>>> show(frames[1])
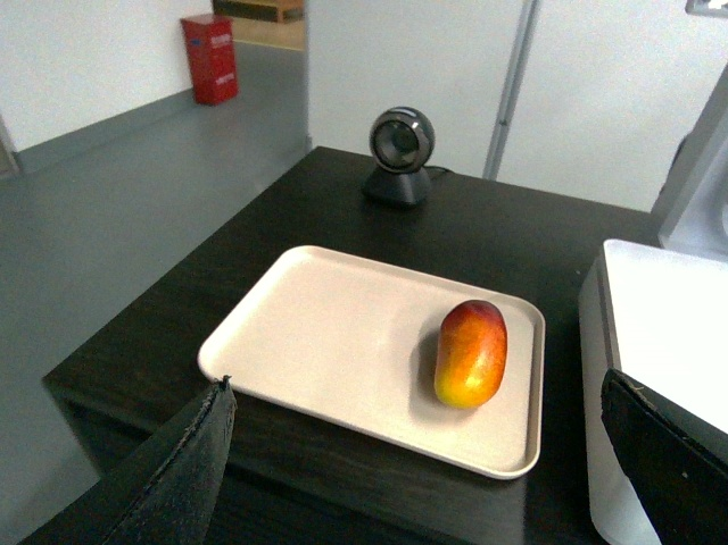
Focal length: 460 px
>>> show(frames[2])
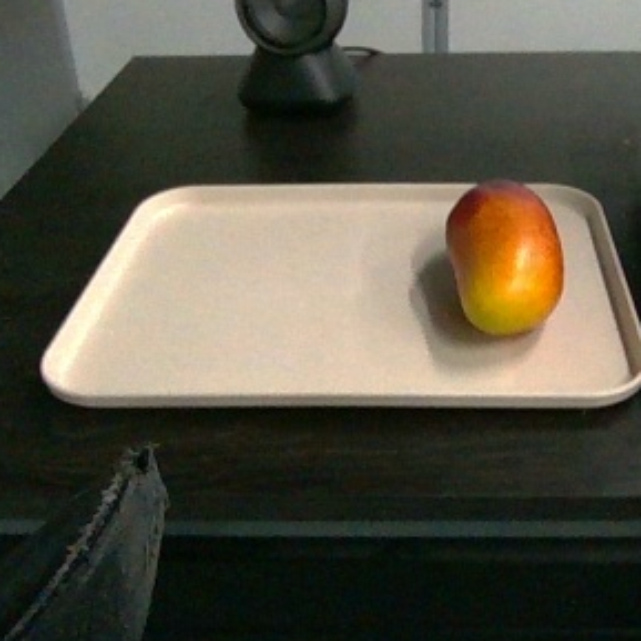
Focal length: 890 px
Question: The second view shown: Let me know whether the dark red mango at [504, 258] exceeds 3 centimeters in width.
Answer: yes

